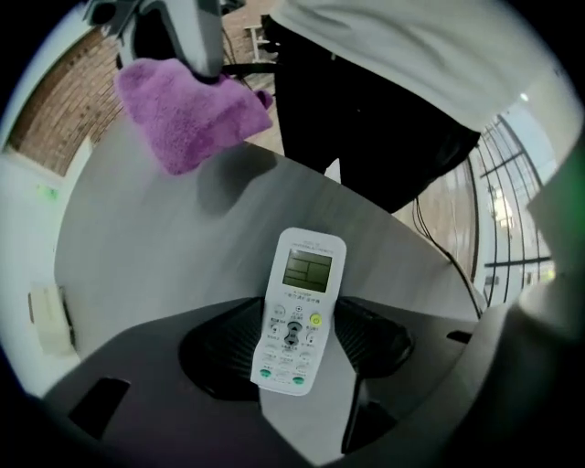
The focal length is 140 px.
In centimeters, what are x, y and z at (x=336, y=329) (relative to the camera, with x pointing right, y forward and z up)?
(3.4, 9.4, -7.8)

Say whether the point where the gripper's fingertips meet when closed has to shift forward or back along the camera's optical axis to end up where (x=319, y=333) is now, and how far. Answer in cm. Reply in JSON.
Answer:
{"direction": "back", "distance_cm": 2.1}

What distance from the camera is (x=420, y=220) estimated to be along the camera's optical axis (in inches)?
37.07

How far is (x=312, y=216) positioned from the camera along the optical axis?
0.406ft

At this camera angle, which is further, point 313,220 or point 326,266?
point 313,220

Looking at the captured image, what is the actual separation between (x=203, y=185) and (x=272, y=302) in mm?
138

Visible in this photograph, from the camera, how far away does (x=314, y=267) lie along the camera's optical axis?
0.10 m

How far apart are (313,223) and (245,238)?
0.206 ft

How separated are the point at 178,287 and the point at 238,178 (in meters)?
0.13

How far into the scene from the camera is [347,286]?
0.11 metres

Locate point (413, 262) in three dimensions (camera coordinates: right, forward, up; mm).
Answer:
(124, 115, -32)

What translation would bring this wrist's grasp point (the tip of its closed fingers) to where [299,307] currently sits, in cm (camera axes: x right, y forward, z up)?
(-0.5, -2.0, 0.0)

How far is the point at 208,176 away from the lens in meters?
0.13

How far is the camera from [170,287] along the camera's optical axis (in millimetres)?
108

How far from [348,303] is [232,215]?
12.0cm

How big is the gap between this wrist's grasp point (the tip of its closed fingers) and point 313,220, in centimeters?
6.5

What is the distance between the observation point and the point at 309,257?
97 millimetres

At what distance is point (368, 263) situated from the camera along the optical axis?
115 mm

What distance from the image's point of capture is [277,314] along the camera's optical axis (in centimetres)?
9.5

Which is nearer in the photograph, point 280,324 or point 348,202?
point 280,324

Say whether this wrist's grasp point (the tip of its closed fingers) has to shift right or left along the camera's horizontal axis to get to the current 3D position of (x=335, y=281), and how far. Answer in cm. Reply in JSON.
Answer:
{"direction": "right", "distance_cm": 2.2}

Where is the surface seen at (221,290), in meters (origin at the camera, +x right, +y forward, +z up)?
(-0.065, 0.109, -0.052)

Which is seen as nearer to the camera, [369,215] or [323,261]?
[323,261]

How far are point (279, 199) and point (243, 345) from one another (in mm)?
115

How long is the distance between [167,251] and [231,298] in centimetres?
8.8
